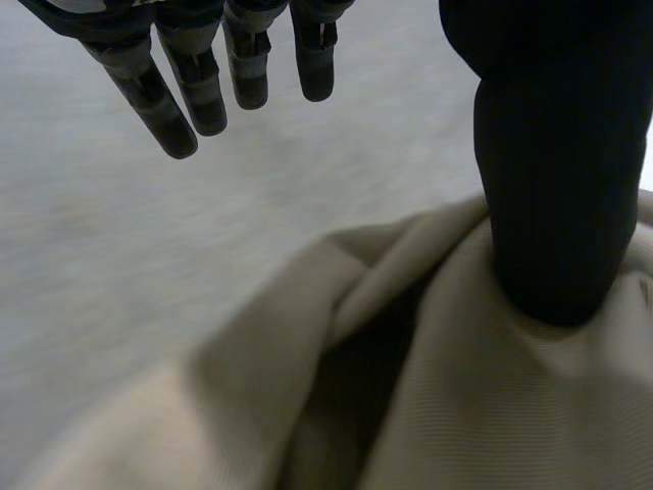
- how far apart point (268, 255) and point (228, 92)
A) 249 mm
B) 533 mm
C) 117 mm
D) 1140 mm
- A
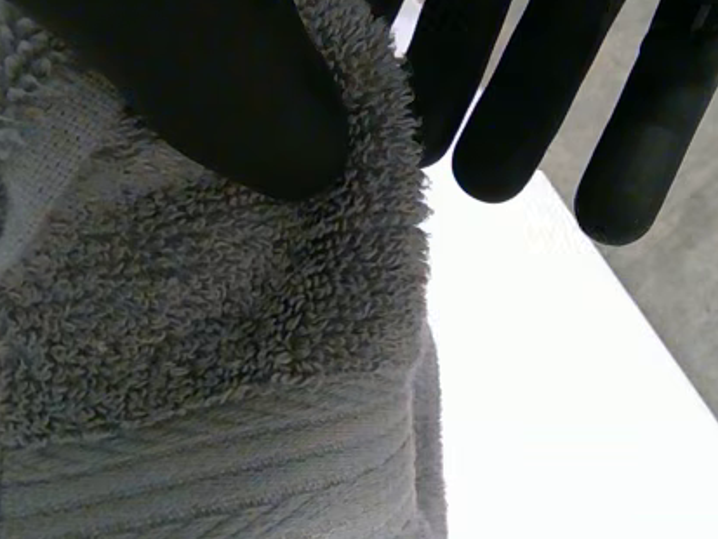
- how far apart point (475, 336) and point (480, 251)
A) 102 mm
B) 263 mm
C) 164 mm
- A
